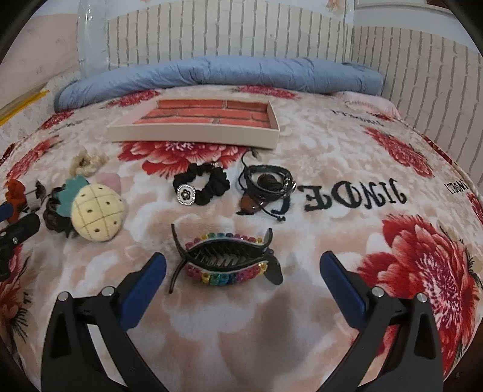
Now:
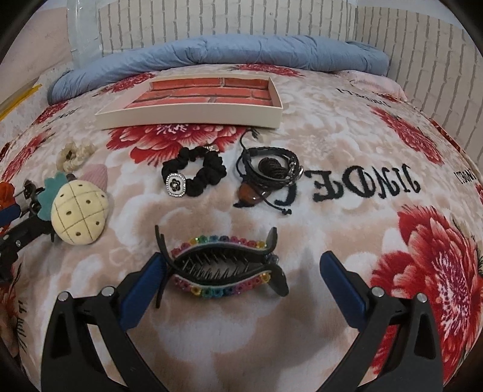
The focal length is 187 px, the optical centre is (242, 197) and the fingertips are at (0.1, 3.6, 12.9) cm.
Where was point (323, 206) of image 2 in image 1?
[313, 215]
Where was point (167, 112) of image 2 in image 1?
[175, 131]
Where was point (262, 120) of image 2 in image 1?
[261, 141]
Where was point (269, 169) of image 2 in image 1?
[267, 183]
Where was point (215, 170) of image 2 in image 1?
[221, 183]
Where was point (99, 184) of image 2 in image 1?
[116, 190]
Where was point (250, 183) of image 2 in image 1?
[250, 195]
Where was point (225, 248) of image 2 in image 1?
[231, 242]
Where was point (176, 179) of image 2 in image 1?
[186, 190]
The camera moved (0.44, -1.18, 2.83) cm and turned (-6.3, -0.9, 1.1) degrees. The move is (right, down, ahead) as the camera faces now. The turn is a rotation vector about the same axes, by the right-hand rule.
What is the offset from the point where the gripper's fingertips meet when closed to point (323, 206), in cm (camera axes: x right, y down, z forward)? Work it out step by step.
Match in image 1: (313, 215)
Lens distortion: small
Corrected for the turn = (313, 215) rotated by (6.3, 0.9, -1.1) degrees = (316, 193)
Disparity in y = 193 − 206 = -13 px
Pixels from centre = 193 − 197 = -4 px
Depth = (focal length × move down − pixels from centre × move ahead) / disparity = (187 × (-1.18) − (-4) × 2.83) / (-13) = (-220.66 − (-11.32)) / (-13) = -209.34 / (-13) = 16.1 cm
Right of the camera ≈ 7.6 cm
Down from the camera ≈ 0.8 cm
From the fingertips = (right, down, depth) − fingertips = (7.6, 0.8, 16.1) − (0.1, 3.6, 12.9) = (7.5, -2.8, 3.2) cm
Between the fingers? no
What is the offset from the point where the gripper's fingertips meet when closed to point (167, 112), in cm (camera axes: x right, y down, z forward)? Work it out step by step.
Match in image 1: (175, 131)
Lens distortion: too large to triangulate
Depth by eye ≈ 24.9 cm
Right of the camera ≈ -11.4 cm
Down from the camera ≈ -13.1 cm
From the fingertips = (right, down, depth) − fingertips = (-11.4, -13.1, 24.9) − (0.1, 3.6, 12.9) = (-11.5, -16.7, 12.0) cm
Between the fingers? no
